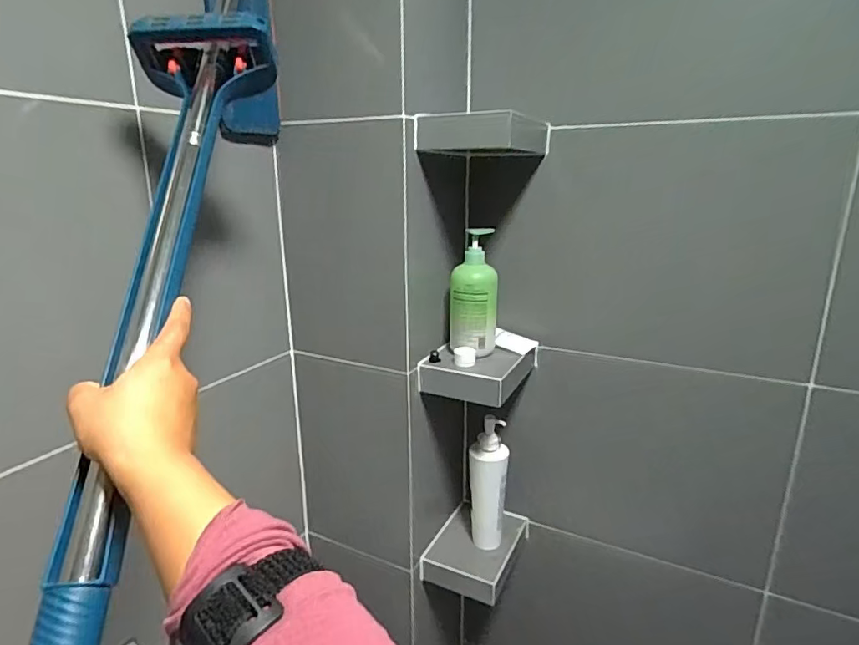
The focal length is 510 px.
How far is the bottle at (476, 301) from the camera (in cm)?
90.0
